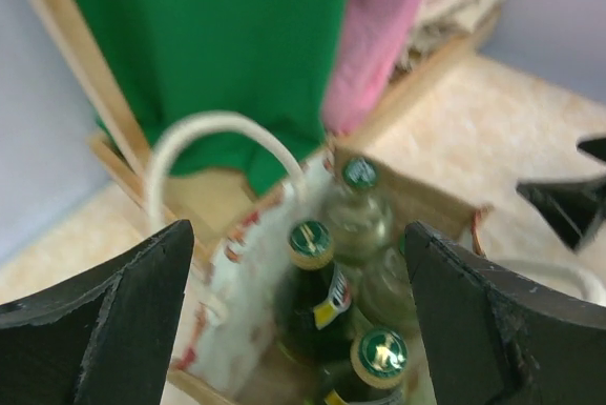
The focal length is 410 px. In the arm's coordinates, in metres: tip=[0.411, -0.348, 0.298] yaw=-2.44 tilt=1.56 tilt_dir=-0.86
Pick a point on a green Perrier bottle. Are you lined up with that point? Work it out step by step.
Green Perrier bottle: at (313, 299)
Where the gripper would land if lowered vertically: (327, 398)
Offset right in the image ≈ -0.003 m
Offset up in the image ≈ 0.035 m
Image right, in the arm's axes = (cos(yaw), sin(yaw)) = (cos(-2.44), sin(-2.44)) = (-0.764, -0.645)
Image up, in the arm's axes = (-sin(yaw), cos(yaw)) = (0.645, -0.764)
Move = offset right * image right + offset up * image up = -0.003 * (-0.764, -0.645) + 0.035 * (0.645, -0.764) = (0.025, -0.025) m
Goal = tip + move = (0.411, -0.348) + (0.025, -0.025) = (0.436, -0.373) m
Distance to move = sqrt(0.025^2 + (-0.025)^2) = 0.035 m
Lined up (within 0.02 m)? 0.035 >= 0.02, so no
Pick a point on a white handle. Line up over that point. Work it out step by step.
White handle: at (187, 130)
Where the gripper would land if lowered vertically: (327, 398)
Offset right in the image ≈ -0.064 m
Offset up in the image ≈ 0.081 m
Image right, in the arm's axes = (cos(yaw), sin(yaw)) = (cos(-2.44), sin(-2.44)) = (-0.764, -0.645)
Image up, in the arm's axes = (-sin(yaw), cos(yaw)) = (0.645, -0.764)
Move = offset right * image right + offset up * image up = -0.064 * (-0.764, -0.645) + 0.081 * (0.645, -0.764) = (0.101, -0.021) m
Goal = tip + move = (0.411, -0.348) + (0.101, -0.021) = (0.512, -0.369) m
Distance to move = sqrt(0.101^2 + (-0.021)^2) = 0.103 m
Lined up before moving (within 0.02 m)? 0.103 >= 0.02, so no
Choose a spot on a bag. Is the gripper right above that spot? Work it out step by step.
Bag: at (229, 365)
Where the gripper would land if lowered vertically: (327, 398)
Offset right in the image ≈ -0.075 m
Offset up in the image ≈ 0.012 m
Image right, in the arm's axes = (cos(yaw), sin(yaw)) = (cos(-2.44), sin(-2.44)) = (-0.764, -0.645)
Image up, in the arm's axes = (-sin(yaw), cos(yaw)) = (0.645, -0.764)
Move = offset right * image right + offset up * image up = -0.075 * (-0.764, -0.645) + 0.012 * (0.645, -0.764) = (0.065, 0.039) m
Goal = tip + move = (0.411, -0.348) + (0.065, 0.039) = (0.476, -0.309) m
Distance to move = sqrt(0.065^2 + 0.039^2) = 0.076 m
Lined up (within 0.02 m)? 0.076 >= 0.02, so no
